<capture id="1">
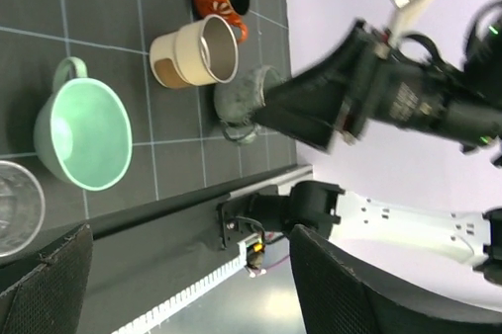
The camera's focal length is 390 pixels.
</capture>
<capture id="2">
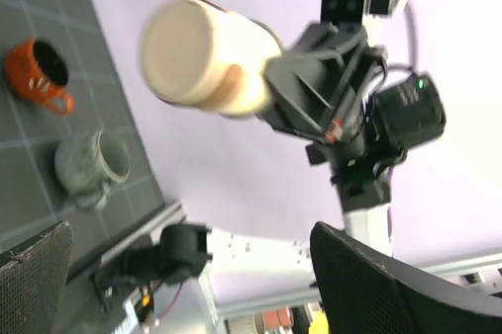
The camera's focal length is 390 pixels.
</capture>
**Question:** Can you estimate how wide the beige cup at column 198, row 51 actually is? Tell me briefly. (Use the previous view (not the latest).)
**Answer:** About 7.0 centimeters across.

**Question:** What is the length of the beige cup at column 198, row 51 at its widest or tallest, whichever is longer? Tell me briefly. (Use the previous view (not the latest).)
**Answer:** Somewhere around 10.9 centimeters.

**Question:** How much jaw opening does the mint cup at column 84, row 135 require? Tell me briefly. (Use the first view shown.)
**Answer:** 8.6 centimeters

